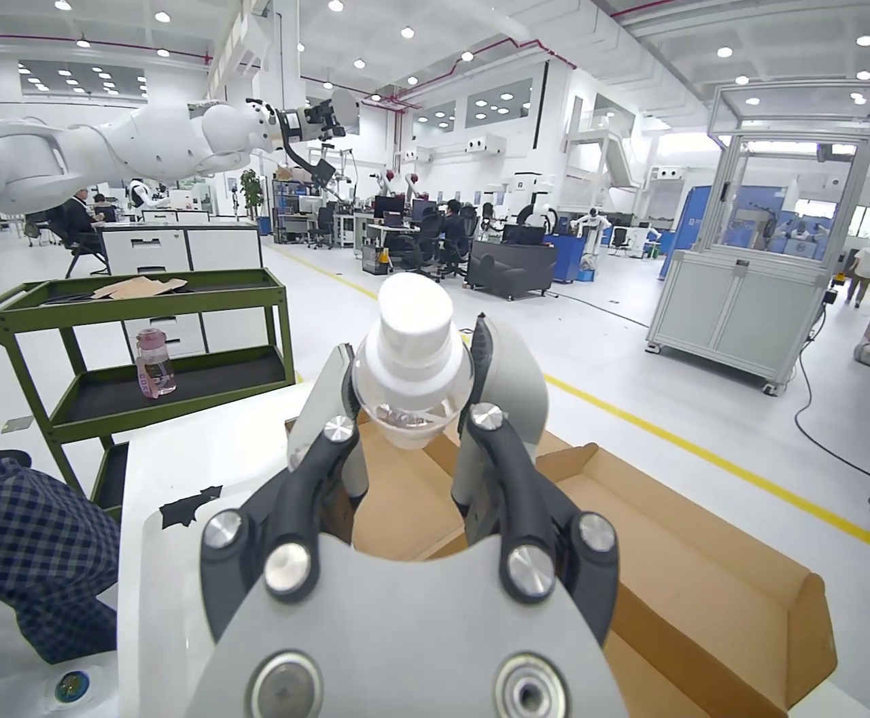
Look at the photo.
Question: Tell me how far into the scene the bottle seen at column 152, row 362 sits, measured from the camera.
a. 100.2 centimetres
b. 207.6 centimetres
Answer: a

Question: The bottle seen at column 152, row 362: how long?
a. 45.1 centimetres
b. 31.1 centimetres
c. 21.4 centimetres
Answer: c

